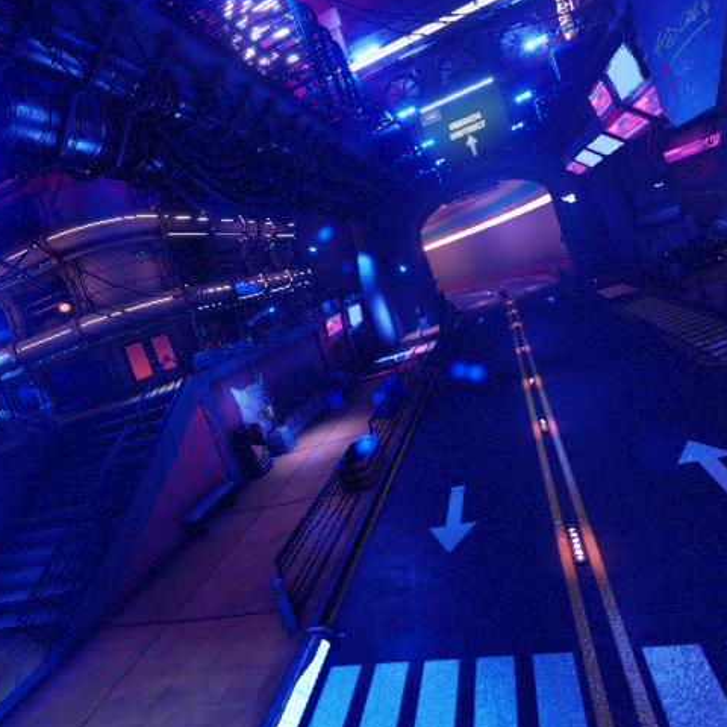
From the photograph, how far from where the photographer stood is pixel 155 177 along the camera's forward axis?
1237cm

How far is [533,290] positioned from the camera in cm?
4779

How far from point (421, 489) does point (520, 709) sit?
7.25 m

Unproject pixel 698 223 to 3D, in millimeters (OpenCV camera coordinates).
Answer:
(26938, -11477, 39507)

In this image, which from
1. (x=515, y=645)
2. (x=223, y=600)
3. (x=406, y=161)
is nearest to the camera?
(x=515, y=645)

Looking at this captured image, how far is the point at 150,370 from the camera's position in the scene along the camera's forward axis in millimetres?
26664

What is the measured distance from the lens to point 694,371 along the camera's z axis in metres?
15.9

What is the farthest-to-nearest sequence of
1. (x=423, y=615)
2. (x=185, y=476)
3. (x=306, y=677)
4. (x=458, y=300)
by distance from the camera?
(x=458, y=300) → (x=185, y=476) → (x=423, y=615) → (x=306, y=677)

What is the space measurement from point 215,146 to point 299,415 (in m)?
14.0

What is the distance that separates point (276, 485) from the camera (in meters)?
17.8

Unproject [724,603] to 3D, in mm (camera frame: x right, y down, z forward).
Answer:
(5182, 3409, 7557)

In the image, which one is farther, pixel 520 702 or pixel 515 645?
pixel 515 645

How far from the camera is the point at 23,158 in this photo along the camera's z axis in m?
8.95

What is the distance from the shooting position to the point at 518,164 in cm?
4059

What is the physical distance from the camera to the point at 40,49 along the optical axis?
7.47 metres

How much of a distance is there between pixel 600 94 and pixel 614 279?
57.7ft

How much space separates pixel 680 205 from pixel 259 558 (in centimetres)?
4276

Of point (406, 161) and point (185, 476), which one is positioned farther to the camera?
point (406, 161)

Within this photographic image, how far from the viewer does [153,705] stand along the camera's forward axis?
8.99 m

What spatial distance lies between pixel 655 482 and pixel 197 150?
14.1 metres

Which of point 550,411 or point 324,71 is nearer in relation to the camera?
point 324,71

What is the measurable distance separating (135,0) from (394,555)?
1251 cm

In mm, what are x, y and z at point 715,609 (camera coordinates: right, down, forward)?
(5017, 3473, 7507)
